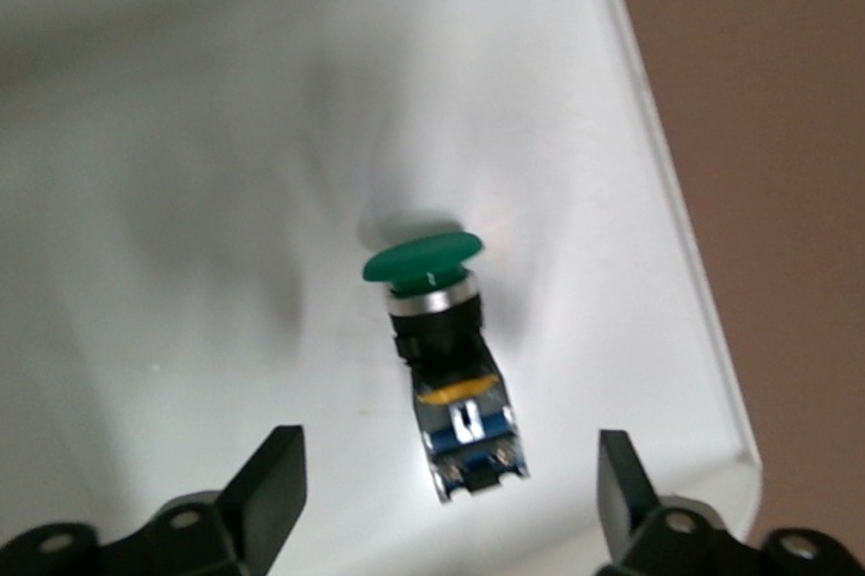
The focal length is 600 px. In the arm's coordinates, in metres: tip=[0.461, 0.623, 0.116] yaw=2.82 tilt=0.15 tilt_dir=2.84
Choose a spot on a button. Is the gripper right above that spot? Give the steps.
Button: at (443, 369)
Going straight down, the gripper lands at: (445, 397)
Error right in the picture ≈ 0.000 m
Error up in the picture ≈ 0.009 m
Picture right, in the arm's axes = (cos(yaw), sin(yaw)) = (cos(2.82), sin(2.82)) = (-0.949, 0.316)
Picture up, in the arm's axes = (-sin(yaw), cos(yaw)) = (-0.316, -0.949)
Move = error right × picture right + error up × picture up = 0.000 × (-0.949, 0.316) + 0.009 × (-0.316, -0.949) = (-0.003, -0.009) m
New position = tip + move = (0.461, 0.623) + (-0.003, -0.009) = (0.458, 0.614) m
Length of the move = √((-0.003)² + (-0.009)²) = 0.009 m
Lined up (within 0.02 m)? 0.009 < 0.02, so yes
